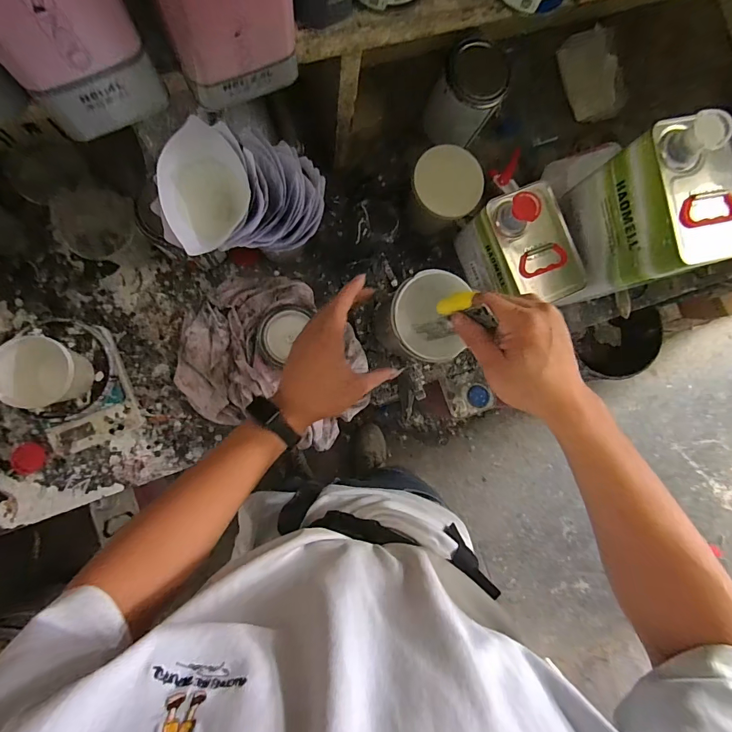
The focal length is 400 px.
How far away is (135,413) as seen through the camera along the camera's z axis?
629mm

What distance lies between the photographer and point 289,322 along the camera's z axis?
625mm

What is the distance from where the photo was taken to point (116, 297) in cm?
65.3

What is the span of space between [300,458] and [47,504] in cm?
71.4

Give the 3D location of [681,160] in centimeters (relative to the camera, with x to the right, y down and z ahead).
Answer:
(37.7, -24.5, 47.6)

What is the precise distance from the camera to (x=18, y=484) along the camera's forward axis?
59.6 centimetres

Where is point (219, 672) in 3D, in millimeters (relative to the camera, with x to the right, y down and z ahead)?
(-85, 177, 230)

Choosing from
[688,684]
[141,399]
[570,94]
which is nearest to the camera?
[688,684]

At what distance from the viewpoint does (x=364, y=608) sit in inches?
11.40

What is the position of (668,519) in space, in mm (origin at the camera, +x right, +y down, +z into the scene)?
(245, 124, 322)

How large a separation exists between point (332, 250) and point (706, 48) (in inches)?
34.14

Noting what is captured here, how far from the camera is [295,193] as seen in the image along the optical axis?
0.524 m

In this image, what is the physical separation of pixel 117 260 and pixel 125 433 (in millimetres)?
278

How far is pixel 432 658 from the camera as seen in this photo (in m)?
0.247

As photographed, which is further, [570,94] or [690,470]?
[690,470]

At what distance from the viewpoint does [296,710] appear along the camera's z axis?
0.212 metres

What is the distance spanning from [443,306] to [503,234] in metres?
0.294

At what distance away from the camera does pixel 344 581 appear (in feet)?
1.006

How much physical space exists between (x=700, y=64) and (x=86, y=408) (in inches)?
51.12

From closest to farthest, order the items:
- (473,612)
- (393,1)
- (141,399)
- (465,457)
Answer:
(473,612) < (393,1) < (141,399) < (465,457)

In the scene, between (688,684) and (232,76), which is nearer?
(688,684)

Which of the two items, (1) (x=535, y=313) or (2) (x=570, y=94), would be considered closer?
(1) (x=535, y=313)

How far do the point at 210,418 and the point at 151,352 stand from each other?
14.8 cm
